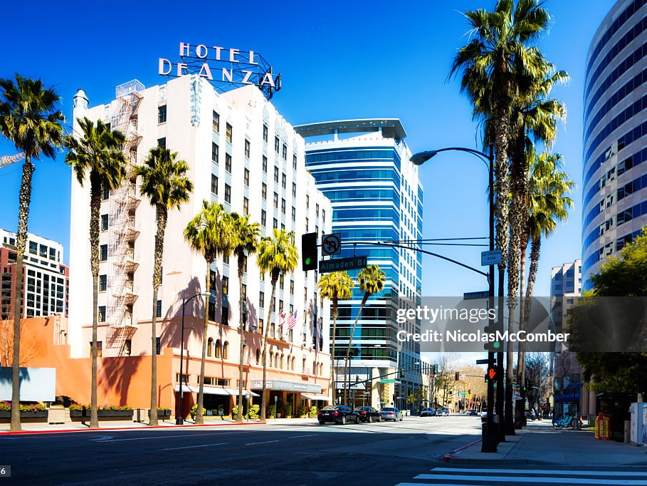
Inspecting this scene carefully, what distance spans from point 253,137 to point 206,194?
12.7 metres

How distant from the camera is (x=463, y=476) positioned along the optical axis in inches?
641

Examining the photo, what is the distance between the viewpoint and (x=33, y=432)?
104ft

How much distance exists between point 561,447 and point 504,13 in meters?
19.4

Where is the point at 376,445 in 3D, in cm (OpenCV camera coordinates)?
(214, 819, 2776)

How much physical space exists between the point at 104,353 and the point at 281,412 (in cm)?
2233

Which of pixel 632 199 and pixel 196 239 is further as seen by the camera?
pixel 632 199

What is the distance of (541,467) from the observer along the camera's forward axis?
19207mm

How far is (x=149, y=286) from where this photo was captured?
60115 mm

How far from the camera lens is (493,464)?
1969 cm

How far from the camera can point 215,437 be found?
29956mm

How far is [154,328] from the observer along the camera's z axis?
46696 millimetres

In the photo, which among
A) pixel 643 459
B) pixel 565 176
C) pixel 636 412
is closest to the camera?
pixel 643 459

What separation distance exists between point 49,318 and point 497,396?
47003 mm

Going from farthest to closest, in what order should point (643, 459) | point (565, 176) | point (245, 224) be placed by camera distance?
point (245, 224) > point (565, 176) > point (643, 459)

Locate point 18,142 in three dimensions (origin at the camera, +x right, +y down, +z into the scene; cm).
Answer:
(-1654, -542, 3679)

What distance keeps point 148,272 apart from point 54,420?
21.4 m

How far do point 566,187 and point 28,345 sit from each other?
5046 cm

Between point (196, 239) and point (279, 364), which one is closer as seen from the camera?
point (196, 239)

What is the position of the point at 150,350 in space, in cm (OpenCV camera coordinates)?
(-1473, 918, 5797)

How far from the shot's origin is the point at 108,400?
58.6m

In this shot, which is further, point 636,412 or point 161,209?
point 161,209

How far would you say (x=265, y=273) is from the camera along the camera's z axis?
244 ft
